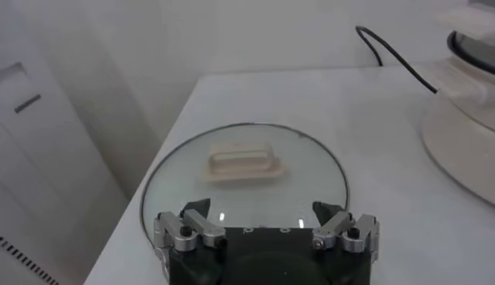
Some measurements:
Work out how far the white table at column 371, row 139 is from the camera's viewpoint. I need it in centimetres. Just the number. 41.5
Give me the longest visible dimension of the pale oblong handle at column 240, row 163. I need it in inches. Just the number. 3.8
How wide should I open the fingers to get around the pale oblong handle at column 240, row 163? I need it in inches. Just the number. 1.8
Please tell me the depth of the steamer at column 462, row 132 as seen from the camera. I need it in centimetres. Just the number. 30.3
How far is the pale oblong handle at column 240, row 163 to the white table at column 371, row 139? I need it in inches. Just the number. 9.1
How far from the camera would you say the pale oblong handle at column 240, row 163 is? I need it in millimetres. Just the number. 327
